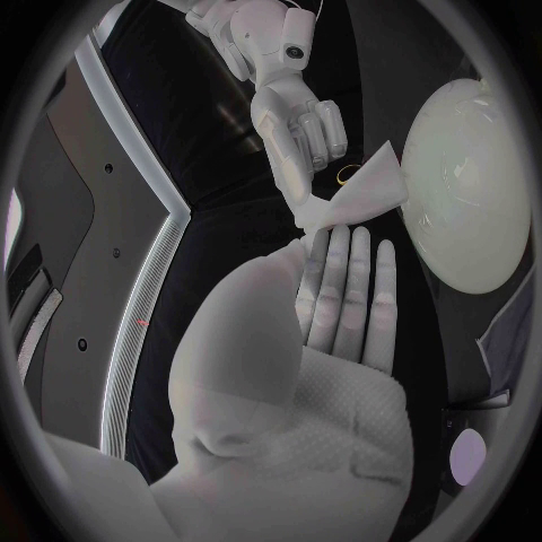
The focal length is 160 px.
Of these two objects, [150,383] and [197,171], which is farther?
[197,171]

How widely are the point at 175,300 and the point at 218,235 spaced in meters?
0.546

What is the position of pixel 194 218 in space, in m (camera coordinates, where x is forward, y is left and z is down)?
(1.497, 0.839, -0.458)

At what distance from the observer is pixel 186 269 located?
3.842 ft

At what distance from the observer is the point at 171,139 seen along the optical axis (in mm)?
939

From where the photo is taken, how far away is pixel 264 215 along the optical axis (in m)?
1.055

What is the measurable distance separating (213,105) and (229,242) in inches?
31.18

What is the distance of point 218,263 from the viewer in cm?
103.4

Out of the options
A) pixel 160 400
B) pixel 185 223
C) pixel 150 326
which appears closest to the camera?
pixel 160 400

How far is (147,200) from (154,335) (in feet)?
3.056

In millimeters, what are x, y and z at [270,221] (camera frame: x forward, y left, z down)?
(1006, 15, -266)

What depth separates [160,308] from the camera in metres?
1.108

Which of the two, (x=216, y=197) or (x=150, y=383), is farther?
(x=216, y=197)

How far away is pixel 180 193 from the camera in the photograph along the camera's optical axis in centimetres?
137.3

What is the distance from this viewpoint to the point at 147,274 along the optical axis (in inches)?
41.77

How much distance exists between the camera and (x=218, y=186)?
1.299 meters

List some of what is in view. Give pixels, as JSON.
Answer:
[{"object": "balloon", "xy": [465, 186]}, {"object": "mask", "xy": [369, 186]}]

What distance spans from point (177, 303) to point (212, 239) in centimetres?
48.9
